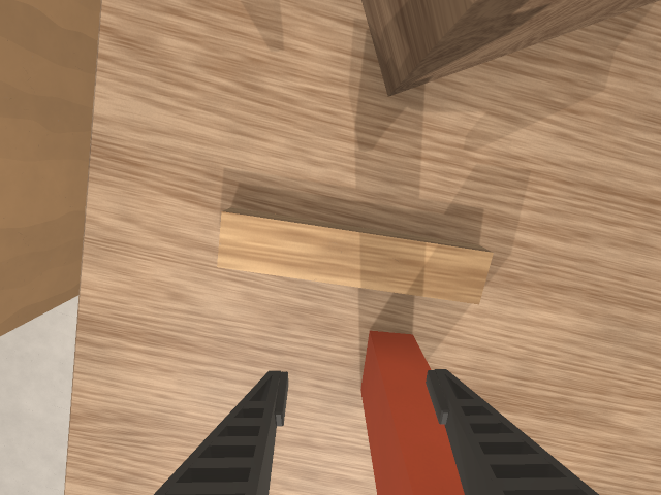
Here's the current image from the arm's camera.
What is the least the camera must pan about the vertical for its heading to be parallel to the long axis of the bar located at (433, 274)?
78°.
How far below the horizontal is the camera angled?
76°.
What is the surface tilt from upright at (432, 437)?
0°.
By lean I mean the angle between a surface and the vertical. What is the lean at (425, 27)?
0°.
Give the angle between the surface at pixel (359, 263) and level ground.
0°.
